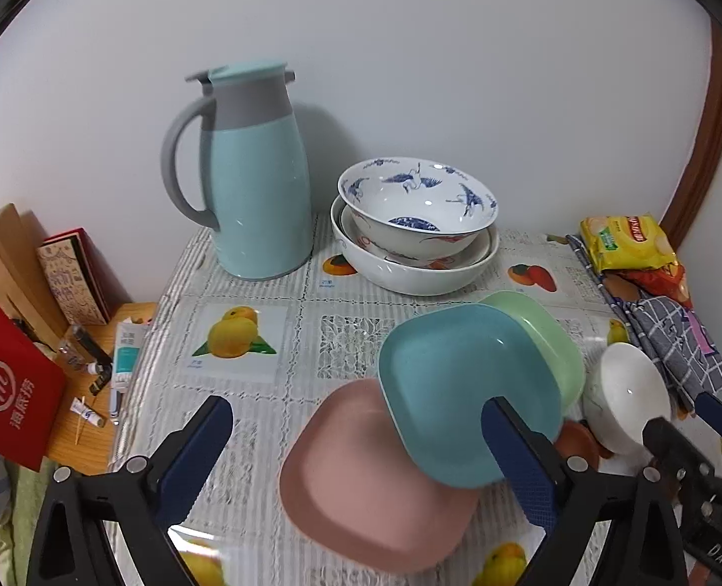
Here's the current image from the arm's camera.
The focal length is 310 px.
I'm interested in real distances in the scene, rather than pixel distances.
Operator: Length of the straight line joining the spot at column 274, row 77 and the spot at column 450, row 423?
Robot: About 32.8 cm apart.
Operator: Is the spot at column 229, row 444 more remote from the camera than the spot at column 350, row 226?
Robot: No
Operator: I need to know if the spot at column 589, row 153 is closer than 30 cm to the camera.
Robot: No
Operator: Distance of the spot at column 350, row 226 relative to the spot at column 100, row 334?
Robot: ~56.3 cm
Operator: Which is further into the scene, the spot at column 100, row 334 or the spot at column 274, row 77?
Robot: The spot at column 100, row 334, I'd say.
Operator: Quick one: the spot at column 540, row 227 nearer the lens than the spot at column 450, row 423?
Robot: No
